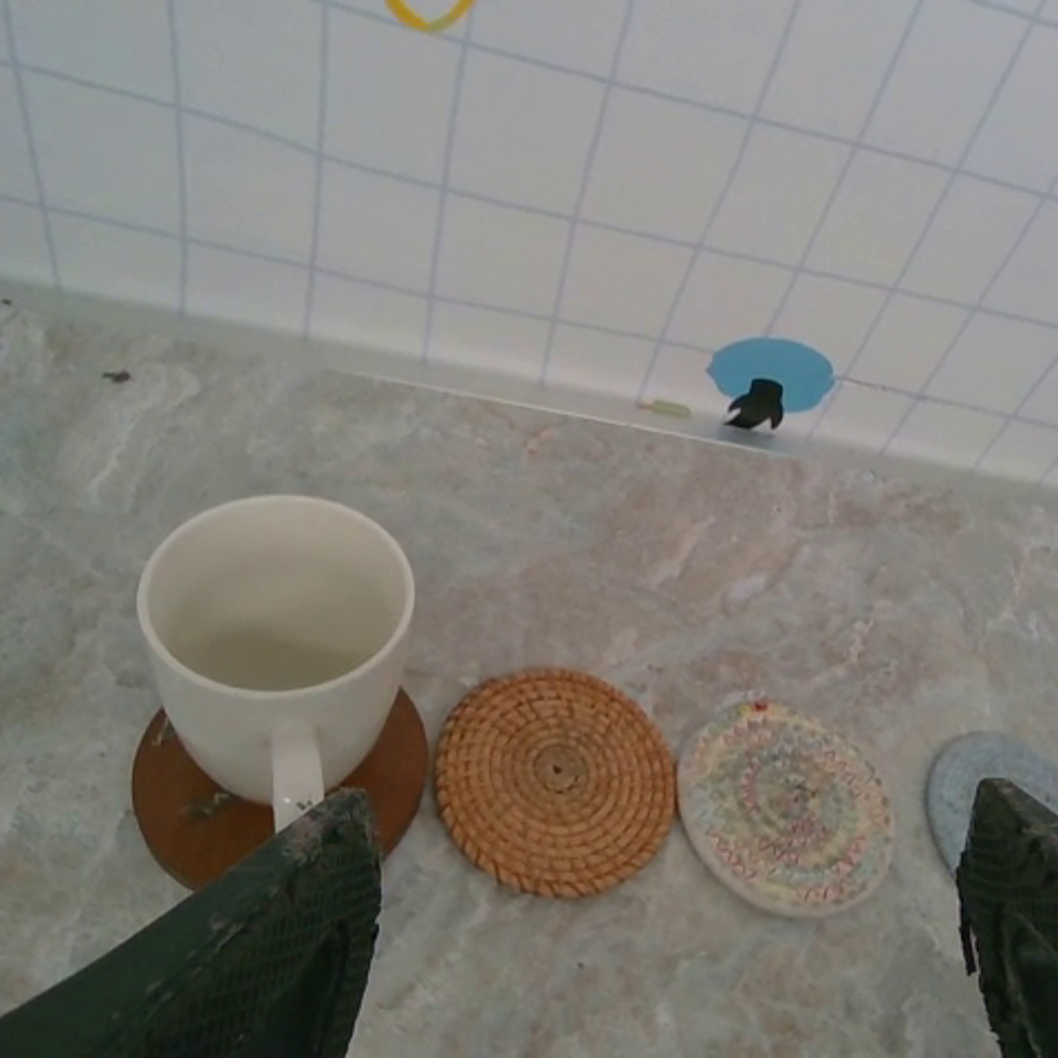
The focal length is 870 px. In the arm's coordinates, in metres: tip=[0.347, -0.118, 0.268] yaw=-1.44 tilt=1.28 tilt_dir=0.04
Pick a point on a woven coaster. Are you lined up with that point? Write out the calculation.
Woven coaster: at (556, 781)
Where the gripper would land if lowered vertically: below the image
Gap right in the image ≈ 0.027 m
Gap up in the image ≈ 0.146 m
Image right, in the arm's axes = (cos(yaw), sin(yaw)) = (cos(-1.44), sin(-1.44)) = (0.130, -0.991)
Image up, in the arm's axes = (-sin(yaw), cos(yaw)) = (0.991, 0.130)
Move = gap right * image right + gap up * image up = 0.027 * (0.130, -0.991) + 0.146 * (0.991, 0.130) = (0.148, -0.008) m
New position = tip + move = (0.347, -0.118) + (0.148, -0.008) = (0.495, -0.126) m
Length of the move = sqrt(0.148^2 + (-0.008)^2) = 0.148 m
Lined up (within 0.02 m)? 0.148 >= 0.02, so no
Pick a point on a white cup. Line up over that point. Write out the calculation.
White cup: at (276, 600)
Where the gripper would land if lowered vertically: below the image
Gap right in the image ≈ -0.095 m
Gap up in the image ≈ 0.163 m
Image right, in the arm's axes = (cos(yaw), sin(yaw)) = (cos(-1.44), sin(-1.44)) = (0.130, -0.991)
Image up, in the arm's axes = (-sin(yaw), cos(yaw)) = (0.991, 0.130)
Move = gap right * image right + gap up * image up = -0.095 * (0.130, -0.991) + 0.163 * (0.991, 0.130) = (0.149, 0.115) m
New position = tip + move = (0.347, -0.118) + (0.149, 0.115) = (0.496, -0.003) m
Length of the move = sqrt(0.149^2 + 0.115^2) = 0.188 m
Lined up before the move (within 0.02 m)? 0.188 >= 0.02, so no
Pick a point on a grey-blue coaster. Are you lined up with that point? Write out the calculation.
Grey-blue coaster: at (986, 754)
Where the gripper would land if lowered vertically: below the image
Gap right in the image ≈ 0.253 m
Gap up in the image ≈ 0.195 m
Image right, in the arm's axes = (cos(yaw), sin(yaw)) = (cos(-1.44), sin(-1.44)) = (0.130, -0.991)
Image up, in the arm's axes = (-sin(yaw), cos(yaw)) = (0.991, 0.130)
Move = gap right * image right + gap up * image up = 0.253 * (0.130, -0.991) + 0.195 * (0.991, 0.130) = (0.226, -0.225) m
New position = tip + move = (0.347, -0.118) + (0.226, -0.225) = (0.573, -0.343) m
Length of the move = sqrt(0.226^2 + (-0.225)^2) = 0.319 m
Lined up (within 0.02 m)? 0.319 >= 0.02, so no
